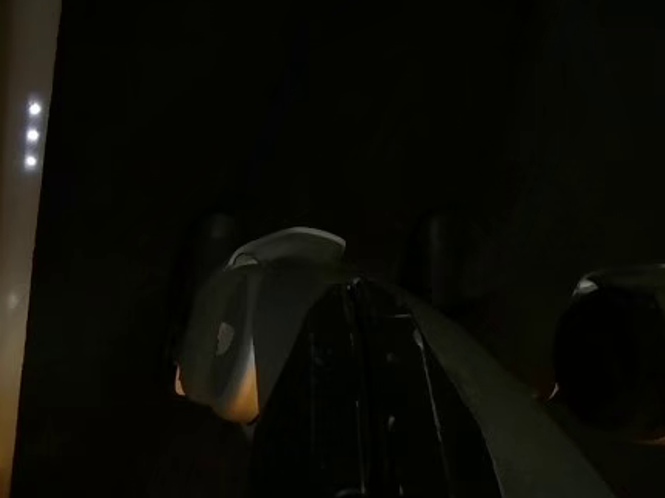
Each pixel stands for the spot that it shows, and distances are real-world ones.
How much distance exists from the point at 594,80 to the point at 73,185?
0.572 metres

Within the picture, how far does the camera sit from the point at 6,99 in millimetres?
577

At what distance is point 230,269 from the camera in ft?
1.114

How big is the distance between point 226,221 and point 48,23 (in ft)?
0.837

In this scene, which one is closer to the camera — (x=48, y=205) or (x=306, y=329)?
(x=306, y=329)

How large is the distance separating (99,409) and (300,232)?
45.2 cm

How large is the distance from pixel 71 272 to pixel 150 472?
0.807 ft

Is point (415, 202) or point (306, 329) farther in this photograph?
point (415, 202)

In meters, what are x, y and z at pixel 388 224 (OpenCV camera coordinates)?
(0.061, -0.027, 0.679)

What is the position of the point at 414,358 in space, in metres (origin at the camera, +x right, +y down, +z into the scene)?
(0.011, 0.015, 0.085)

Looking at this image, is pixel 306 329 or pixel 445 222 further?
pixel 445 222

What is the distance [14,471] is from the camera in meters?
0.654

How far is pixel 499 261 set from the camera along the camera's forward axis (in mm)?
716

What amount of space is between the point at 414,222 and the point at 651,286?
1.158 feet

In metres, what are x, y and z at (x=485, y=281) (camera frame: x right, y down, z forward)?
(0.173, 0.036, 0.713)

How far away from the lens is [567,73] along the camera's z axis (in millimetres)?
684

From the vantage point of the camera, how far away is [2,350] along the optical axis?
623 millimetres

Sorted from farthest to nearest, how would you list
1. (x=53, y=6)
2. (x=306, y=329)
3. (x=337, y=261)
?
1. (x=53, y=6)
2. (x=337, y=261)
3. (x=306, y=329)

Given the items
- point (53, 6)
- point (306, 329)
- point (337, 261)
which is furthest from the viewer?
point (53, 6)

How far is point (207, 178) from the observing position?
2.118 ft

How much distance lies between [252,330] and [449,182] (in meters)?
0.452

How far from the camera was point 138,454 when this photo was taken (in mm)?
691

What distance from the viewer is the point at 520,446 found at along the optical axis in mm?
79
